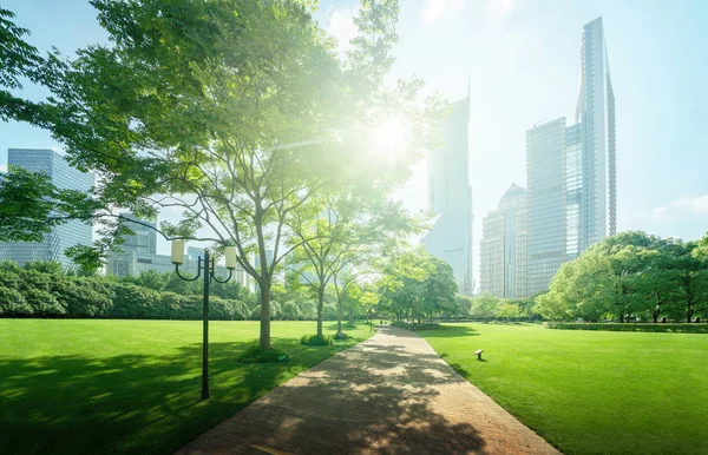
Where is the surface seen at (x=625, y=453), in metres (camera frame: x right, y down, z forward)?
(4.95, 4.12, 5.40)

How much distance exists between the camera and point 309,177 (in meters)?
13.5

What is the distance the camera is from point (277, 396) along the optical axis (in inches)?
329

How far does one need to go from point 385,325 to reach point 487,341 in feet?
119

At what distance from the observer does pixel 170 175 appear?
472 inches

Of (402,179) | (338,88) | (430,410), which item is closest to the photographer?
(430,410)

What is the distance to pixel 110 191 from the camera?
38.7 ft

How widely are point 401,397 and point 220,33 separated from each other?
11824 mm

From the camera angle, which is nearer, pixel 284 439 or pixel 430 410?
pixel 284 439

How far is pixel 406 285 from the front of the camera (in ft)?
134

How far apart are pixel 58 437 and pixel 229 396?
11.2 feet

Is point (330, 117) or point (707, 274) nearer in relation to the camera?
point (330, 117)

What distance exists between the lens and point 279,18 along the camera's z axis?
8.94m

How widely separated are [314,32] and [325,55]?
276 cm

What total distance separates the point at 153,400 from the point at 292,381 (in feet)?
13.4

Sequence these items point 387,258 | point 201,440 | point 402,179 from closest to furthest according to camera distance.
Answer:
point 201,440 → point 402,179 → point 387,258

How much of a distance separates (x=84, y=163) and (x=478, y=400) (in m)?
16.6

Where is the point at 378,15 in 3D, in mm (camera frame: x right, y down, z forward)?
(781, -6838, 9570)

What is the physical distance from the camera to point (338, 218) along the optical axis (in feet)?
64.1

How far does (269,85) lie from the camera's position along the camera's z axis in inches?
368

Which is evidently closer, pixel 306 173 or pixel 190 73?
pixel 190 73

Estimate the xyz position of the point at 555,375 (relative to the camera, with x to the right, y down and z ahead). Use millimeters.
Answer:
(7556, 5562, 11133)

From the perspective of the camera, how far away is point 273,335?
26984 millimetres
